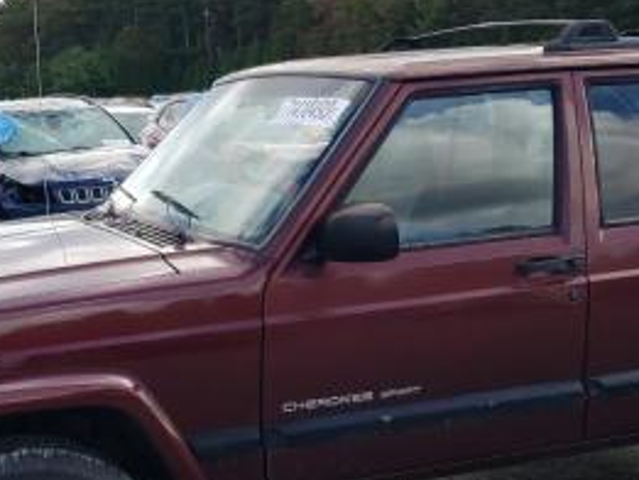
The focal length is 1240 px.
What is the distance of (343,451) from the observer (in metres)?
3.79

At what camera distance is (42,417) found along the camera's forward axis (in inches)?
139

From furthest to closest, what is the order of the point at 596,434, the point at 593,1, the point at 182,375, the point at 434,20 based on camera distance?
the point at 434,20 → the point at 593,1 → the point at 596,434 → the point at 182,375

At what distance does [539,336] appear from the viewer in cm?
401

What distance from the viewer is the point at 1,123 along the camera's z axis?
13.0 meters

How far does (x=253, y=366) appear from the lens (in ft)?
11.9

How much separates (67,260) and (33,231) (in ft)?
2.17

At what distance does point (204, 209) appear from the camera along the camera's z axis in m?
4.14

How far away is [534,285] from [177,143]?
1.52 metres

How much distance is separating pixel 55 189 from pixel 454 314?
8.42 meters

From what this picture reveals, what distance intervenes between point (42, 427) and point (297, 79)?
1562 millimetres

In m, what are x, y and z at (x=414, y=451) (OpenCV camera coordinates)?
(0.30, 0.67, 3.89)

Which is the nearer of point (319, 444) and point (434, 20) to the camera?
point (319, 444)

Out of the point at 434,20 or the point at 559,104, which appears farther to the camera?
the point at 434,20

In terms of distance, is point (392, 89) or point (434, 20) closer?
point (392, 89)

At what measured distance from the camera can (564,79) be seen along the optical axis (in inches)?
166

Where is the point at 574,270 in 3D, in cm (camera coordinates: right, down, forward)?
(83, 10, 405)

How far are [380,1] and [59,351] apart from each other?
8025 cm

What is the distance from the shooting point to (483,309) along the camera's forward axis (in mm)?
3910

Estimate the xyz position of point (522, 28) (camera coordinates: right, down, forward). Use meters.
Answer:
(0.82, -0.84, 5.08)

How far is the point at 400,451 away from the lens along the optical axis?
12.7 ft

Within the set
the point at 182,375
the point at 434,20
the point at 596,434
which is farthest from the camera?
the point at 434,20

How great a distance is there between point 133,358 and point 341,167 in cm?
86
